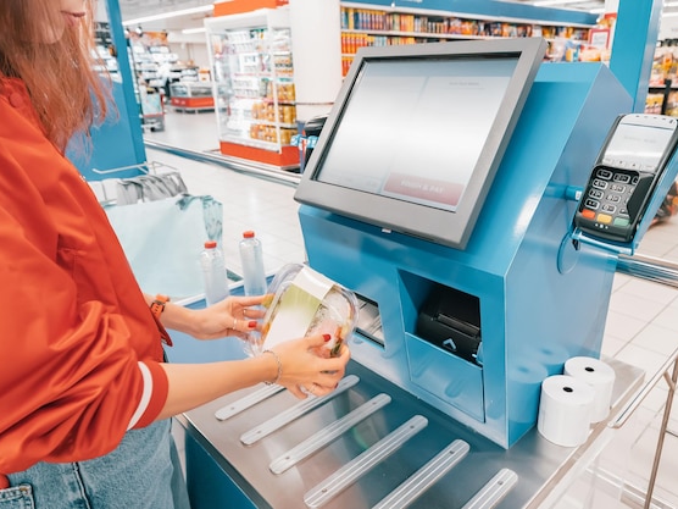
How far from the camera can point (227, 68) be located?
33.2 ft

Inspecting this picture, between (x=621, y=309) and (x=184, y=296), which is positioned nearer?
(x=184, y=296)

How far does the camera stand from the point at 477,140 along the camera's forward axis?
89cm

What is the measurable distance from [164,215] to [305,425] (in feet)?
4.68

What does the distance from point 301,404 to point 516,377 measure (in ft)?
1.58

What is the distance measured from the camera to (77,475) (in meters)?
0.81

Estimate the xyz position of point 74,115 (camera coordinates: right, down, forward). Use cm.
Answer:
(-49, -26, 94)

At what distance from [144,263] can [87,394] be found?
1679 millimetres

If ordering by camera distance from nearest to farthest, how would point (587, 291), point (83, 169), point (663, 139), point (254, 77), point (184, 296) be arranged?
point (663, 139), point (587, 291), point (184, 296), point (83, 169), point (254, 77)

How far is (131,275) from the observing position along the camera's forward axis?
817 millimetres

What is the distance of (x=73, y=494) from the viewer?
0.81 metres

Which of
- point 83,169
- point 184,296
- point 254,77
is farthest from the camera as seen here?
point 254,77

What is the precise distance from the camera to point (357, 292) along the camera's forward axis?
1.16m

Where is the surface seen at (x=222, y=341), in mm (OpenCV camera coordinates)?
(-335, 249, 1456)

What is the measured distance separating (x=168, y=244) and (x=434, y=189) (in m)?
1.58

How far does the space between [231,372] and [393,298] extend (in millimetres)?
404

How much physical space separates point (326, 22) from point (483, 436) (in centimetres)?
626

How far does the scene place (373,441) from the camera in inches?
40.5

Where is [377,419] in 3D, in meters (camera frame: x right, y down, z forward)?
(0.08, 0.36, 1.09)

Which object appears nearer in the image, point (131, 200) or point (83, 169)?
point (131, 200)

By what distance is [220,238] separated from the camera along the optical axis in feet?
8.35

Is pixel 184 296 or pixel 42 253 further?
pixel 184 296

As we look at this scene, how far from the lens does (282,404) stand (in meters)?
1.15
